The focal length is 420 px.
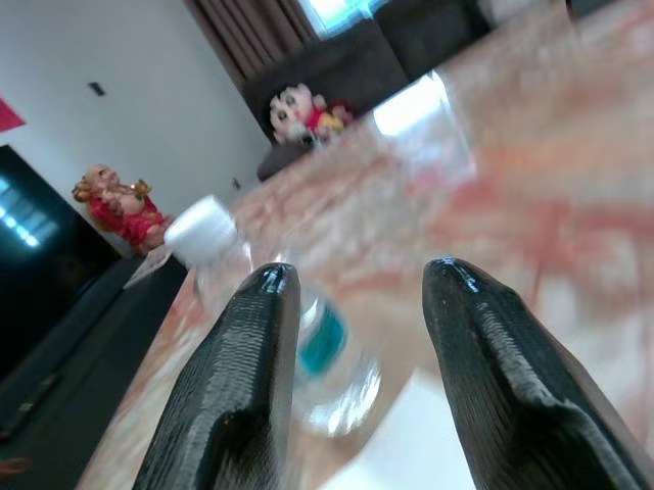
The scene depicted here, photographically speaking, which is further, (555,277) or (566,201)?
(566,201)

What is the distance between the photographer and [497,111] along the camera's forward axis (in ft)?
1.525

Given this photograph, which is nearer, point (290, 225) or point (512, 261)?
point (512, 261)

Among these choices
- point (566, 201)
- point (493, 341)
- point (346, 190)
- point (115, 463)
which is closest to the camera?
point (493, 341)

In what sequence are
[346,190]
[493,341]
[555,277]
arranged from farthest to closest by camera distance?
1. [346,190]
2. [555,277]
3. [493,341]

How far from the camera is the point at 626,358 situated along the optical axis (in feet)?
0.577

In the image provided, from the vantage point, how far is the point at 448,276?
0.296 feet

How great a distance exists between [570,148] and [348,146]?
1.390 ft

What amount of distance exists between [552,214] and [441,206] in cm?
10.5

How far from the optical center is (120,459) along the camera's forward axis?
33.9 centimetres

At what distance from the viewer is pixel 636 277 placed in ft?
0.670

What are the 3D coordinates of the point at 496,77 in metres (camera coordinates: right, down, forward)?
(0.225, -0.228, 0.563)

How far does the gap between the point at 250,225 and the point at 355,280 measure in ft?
1.164

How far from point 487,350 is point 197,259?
5.84 inches

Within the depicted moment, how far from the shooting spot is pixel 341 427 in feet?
0.755

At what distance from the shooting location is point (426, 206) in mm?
383

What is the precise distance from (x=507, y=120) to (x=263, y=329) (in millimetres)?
435

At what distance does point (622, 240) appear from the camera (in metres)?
0.226

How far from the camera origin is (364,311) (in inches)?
12.22

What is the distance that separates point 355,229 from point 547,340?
1.219 feet

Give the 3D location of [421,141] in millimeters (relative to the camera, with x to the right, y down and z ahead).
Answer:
(115, -130, 526)

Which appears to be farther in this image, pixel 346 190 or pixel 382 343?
pixel 346 190

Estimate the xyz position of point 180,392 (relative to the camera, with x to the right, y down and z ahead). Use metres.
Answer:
(-0.022, 0.022, 0.061)
